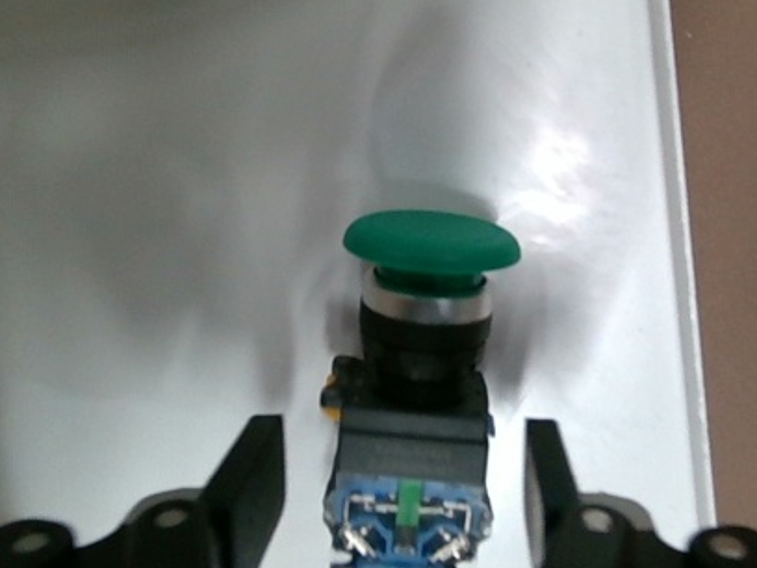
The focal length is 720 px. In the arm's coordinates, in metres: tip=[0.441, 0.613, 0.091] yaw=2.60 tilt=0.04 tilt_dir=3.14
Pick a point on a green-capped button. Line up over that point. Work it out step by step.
Green-capped button: pixel (412, 381)
Spot straight below the gripper: (408, 457)
Error right in the image ~ 0.002 m
Error up in the image ~ 0.020 m
Image right, in the arm's axes = (cos(yaw), sin(yaw)) = (cos(2.60), sin(2.60)) = (-0.857, 0.516)
Image up, in the arm's axes = (-sin(yaw), cos(yaw)) = (-0.516, -0.857)
Move = error right * image right + error up * image up = 0.002 * (-0.857, 0.516) + 0.020 * (-0.516, -0.857) = (-0.012, -0.016) m
Goal = tip + move = (0.441, 0.613) + (-0.012, -0.016) = (0.429, 0.597) m
Length of the move = sqrt((-0.012)**2 + (-0.016)**2) = 0.02000 m
Lined up before moving (within 0.02 m)? 0.02000 >= 0.02, so no
